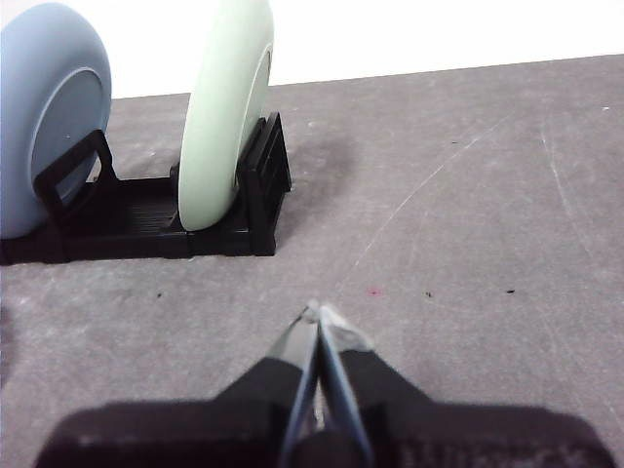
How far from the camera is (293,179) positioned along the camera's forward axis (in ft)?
1.511

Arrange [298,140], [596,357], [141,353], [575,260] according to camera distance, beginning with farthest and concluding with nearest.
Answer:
1. [298,140]
2. [575,260]
3. [141,353]
4. [596,357]

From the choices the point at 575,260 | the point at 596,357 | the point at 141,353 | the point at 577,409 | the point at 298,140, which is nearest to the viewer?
the point at 577,409

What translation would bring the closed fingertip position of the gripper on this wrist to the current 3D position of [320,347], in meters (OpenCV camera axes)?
(0.000, 0.003, -0.024)

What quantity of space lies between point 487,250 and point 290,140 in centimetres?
29.8

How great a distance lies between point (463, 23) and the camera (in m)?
0.677

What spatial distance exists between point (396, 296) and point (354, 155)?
0.763 feet

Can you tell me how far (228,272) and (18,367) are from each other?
148mm

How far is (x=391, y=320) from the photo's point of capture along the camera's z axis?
0.933 ft

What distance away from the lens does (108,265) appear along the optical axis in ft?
1.213

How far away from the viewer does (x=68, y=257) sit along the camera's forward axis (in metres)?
0.378

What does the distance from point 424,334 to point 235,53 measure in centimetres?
20.8

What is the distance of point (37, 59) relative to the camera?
29.9 centimetres

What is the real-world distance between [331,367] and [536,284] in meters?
0.244

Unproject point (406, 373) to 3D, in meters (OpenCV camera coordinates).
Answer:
(0.049, 0.080, 0.250)

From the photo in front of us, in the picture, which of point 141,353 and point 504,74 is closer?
point 141,353

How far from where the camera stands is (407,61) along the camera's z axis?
0.716 metres

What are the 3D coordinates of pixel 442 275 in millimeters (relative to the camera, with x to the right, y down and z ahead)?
(87, 31, 314)

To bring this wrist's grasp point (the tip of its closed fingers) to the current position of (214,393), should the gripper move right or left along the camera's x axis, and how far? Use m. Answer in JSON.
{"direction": "left", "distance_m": 0.061}

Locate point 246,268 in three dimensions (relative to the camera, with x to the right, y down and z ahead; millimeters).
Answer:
(-58, 28, 346)

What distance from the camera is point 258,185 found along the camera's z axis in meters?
0.324

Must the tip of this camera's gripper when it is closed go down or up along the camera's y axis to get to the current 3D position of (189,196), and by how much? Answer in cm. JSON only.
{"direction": "up", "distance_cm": 5.0}

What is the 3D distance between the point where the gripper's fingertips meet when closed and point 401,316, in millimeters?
164

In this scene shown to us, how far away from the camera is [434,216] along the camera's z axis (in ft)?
1.229

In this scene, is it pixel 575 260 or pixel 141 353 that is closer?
pixel 141 353

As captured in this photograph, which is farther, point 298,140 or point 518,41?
point 518,41

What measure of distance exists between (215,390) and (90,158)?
281 mm
